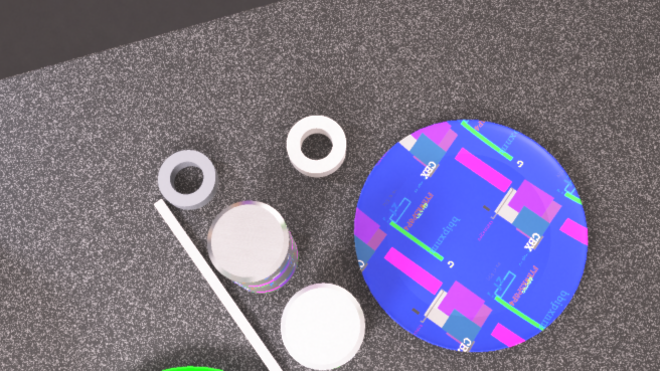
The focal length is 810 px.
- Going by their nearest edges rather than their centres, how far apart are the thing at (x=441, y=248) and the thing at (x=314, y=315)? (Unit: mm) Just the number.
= 19
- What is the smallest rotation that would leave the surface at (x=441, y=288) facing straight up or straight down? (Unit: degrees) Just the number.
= 0
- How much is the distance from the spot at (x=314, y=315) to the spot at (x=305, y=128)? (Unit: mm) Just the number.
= 208
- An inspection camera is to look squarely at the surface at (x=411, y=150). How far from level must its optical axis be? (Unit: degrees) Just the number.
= 70
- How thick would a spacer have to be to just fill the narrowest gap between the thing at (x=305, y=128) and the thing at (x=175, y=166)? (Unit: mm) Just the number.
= 71
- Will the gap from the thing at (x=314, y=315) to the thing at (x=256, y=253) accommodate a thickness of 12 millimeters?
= Yep
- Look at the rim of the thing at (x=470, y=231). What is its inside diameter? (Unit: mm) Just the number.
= 215
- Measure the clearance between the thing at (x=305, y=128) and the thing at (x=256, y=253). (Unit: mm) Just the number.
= 56
